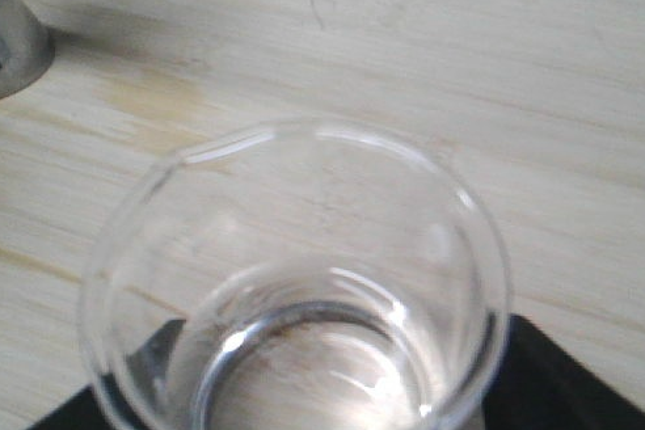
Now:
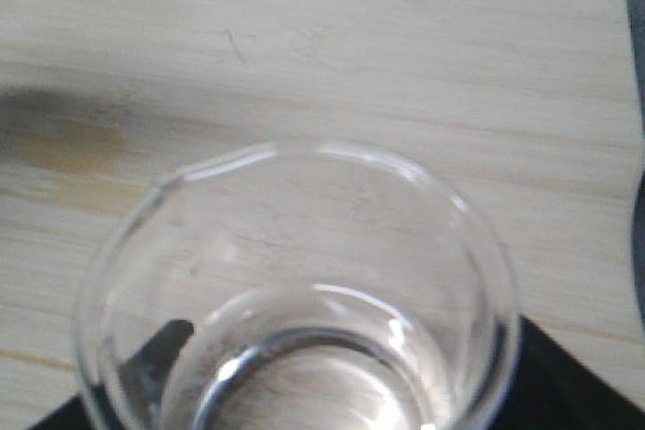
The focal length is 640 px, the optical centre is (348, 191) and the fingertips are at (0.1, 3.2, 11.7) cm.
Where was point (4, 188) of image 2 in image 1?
[90, 128]
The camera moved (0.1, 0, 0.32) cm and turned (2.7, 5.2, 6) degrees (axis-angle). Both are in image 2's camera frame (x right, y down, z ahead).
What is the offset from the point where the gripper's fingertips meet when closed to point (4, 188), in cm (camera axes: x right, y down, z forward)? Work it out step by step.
Same point in image 1: (90, 128)
Lens distortion: small, but the shift is too small to rely on once the turn is undone
Estimated depth ≈ 15.8 cm
Right of the camera = (x - centre x) × depth / focal length = (4 - 348) × 15.8 / 640 = -8.5 cm
Down from the camera = (y - centre y) × depth / focal length = (188 - 191) × 15.8 / 640 = -0.1 cm
Offset = (right, down, depth) - fingertips = (-8.5, -0.1, 15.8) - (0.1, 3.2, 11.7) = (-8.6, -3.3, 4.1) cm
If I closed now, would that point be between the fingertips? no
